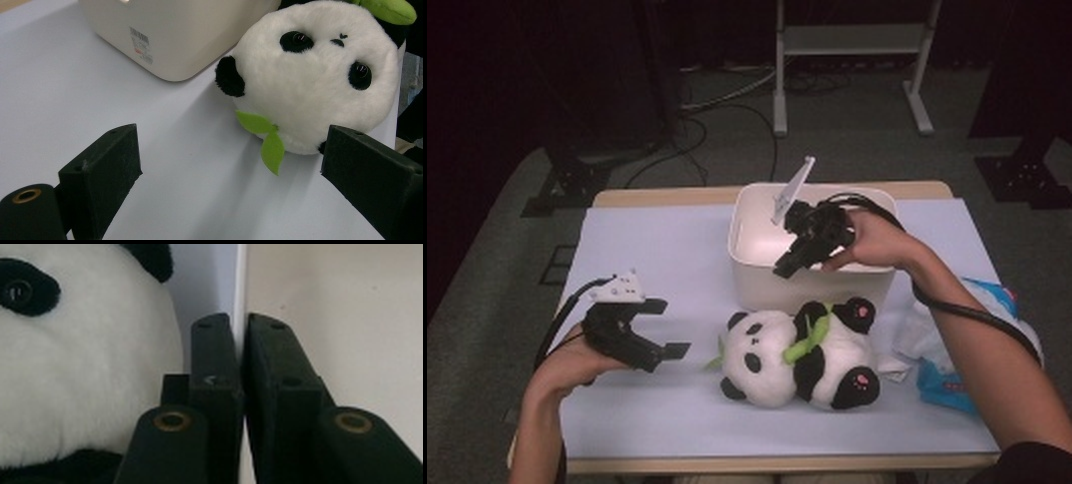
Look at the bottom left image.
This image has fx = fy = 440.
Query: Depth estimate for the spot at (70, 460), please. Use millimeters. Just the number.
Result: 150
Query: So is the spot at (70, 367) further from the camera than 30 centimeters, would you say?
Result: no
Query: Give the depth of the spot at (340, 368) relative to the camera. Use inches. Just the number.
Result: 9.4
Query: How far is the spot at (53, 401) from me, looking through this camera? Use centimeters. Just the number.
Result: 14.3
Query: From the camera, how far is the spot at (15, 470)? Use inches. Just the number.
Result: 5.8
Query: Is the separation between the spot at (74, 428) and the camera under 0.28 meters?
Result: yes
